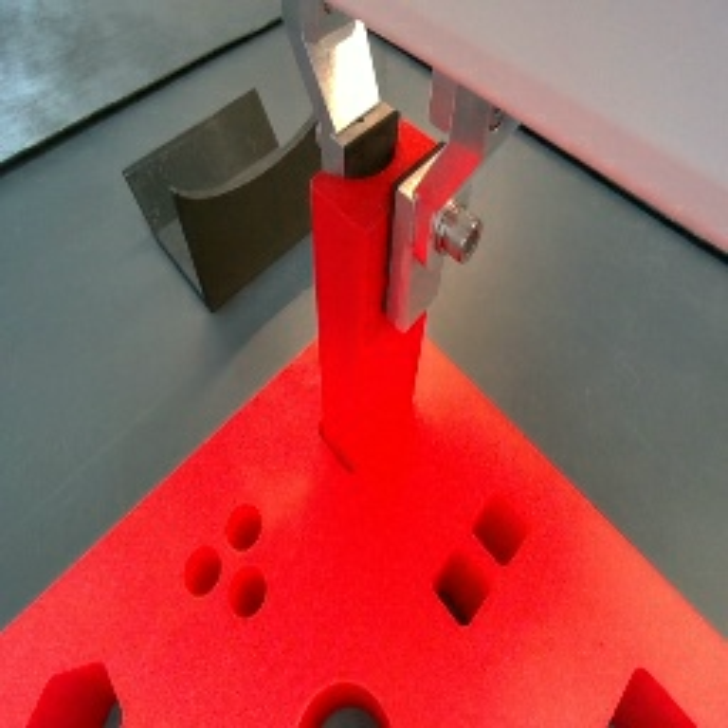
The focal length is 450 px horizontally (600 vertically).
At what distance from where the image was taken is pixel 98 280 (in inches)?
12.58

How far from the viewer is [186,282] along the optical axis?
0.316m

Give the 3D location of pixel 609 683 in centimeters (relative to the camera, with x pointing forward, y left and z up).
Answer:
(16.1, -9.3, -8.7)

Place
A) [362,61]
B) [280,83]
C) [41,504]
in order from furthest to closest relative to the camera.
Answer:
[280,83], [41,504], [362,61]

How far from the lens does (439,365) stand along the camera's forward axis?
22.9 centimetres

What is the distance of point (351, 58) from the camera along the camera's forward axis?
12.5 cm

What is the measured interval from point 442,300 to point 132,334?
0.209 m

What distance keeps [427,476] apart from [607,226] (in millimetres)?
234

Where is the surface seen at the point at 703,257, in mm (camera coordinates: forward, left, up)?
(315, -249, 59)

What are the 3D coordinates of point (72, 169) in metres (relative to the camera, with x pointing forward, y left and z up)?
(0.381, 0.244, 0.128)

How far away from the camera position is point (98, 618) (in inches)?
7.12

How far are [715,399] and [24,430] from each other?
0.413 m

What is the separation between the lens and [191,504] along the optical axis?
0.653ft

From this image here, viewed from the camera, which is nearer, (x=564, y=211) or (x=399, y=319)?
(x=399, y=319)

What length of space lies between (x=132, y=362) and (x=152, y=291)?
0.154 ft

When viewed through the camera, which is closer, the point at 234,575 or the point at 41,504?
the point at 234,575

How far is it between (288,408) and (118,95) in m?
0.340

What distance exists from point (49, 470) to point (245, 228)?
15.7 cm

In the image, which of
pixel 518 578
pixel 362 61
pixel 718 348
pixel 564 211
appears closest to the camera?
pixel 362 61

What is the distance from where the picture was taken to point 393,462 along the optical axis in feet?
0.681

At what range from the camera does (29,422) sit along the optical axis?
26.6cm

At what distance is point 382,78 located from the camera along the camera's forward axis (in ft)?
1.414

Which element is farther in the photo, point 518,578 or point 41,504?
point 41,504
